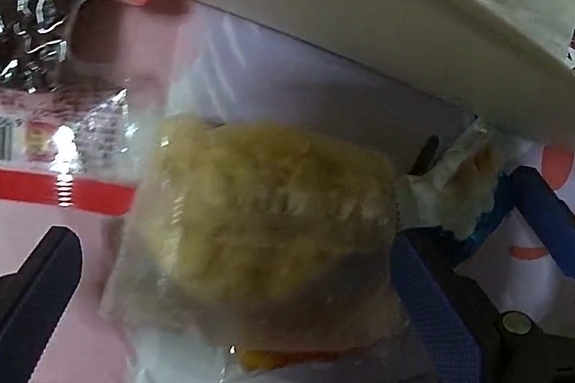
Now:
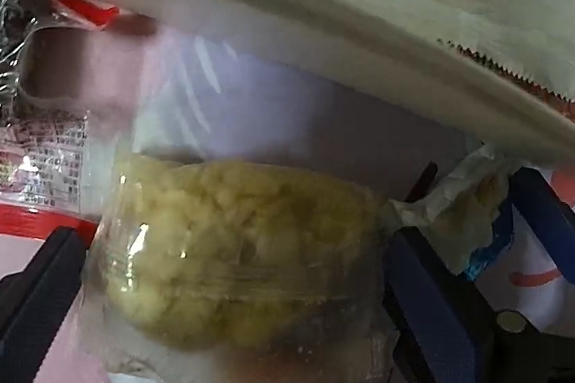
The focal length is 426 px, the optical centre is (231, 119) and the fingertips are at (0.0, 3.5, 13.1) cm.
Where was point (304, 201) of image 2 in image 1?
[330, 160]
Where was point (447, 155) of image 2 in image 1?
[447, 130]
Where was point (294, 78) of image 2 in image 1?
[310, 56]
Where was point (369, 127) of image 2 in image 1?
[374, 103]
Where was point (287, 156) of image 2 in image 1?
[307, 126]
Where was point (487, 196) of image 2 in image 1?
[485, 165]
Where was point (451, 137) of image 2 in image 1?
[450, 113]
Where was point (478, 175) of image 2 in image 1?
[476, 146]
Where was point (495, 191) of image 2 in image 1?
[491, 160]
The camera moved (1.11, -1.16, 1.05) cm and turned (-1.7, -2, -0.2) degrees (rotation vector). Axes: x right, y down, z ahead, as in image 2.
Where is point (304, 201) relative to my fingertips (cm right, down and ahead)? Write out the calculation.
Match in image 1: (330, 160)
Lens distortion: small
With the camera's turn undone = (330, 160) rotated by (1.7, 2, 0.2) degrees = (345, 148)
Parallax in y = 148 - 201 = -53 px
Pixels from centre = 148 - 119 = 29 px
Depth = (focal length * move down - pixels from centre * move ahead) / parallax = (426 * (-1.16) - 29 * 1.05) / (-53) = (-494.16 - 30.45) / (-53) = -524.61 / (-53) = 9.9 cm
Right of the camera = (x - centre x) * depth / focal length = (304 - 231) * 9.9 / 426 = 1.7 cm
Down from the camera = (y - centre y) * depth / focal length = (201 - 119) * 9.9 / 426 = 1.9 cm
From the fingertips = (right, down, depth) - fingertips = (1.7, 1.9, 9.9) - (0.0, 3.5, 13.1) = (1.7, -1.6, -3.2) cm
Would the fingertips close on that exact spot? no
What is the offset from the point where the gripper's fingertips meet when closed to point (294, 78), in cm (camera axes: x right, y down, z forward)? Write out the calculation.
Match in image 1: (310, 56)
Lens distortion: small
With the camera's turn undone = (310, 56) rotated by (1.7, 2, 0.2) degrees = (326, 43)
Parallax in y = 43 - 78 = -35 px
Pixels from centre = 43 - 119 = -76 px
Depth = (focal length * move down - pixels from centre * move ahead) / parallax = (426 * (-1.16) - (-76) * 1.05) / (-35) = (-494.16 - (-79.8)) / (-35) = -414.36 / (-35) = 11.8 cm
Right of the camera = (x - centre x) * depth / focal length = (294 - 231) * 11.8 / 426 = 1.7 cm
Down from the camera = (y - centre y) * depth / focal length = (78 - 119) * 11.8 / 426 = -1.1 cm
From the fingertips = (right, down, depth) - fingertips = (1.7, -1.1, 11.8) - (0.0, 3.5, 13.1) = (1.7, -4.6, -1.3) cm
Would the fingertips close on that exact spot? no
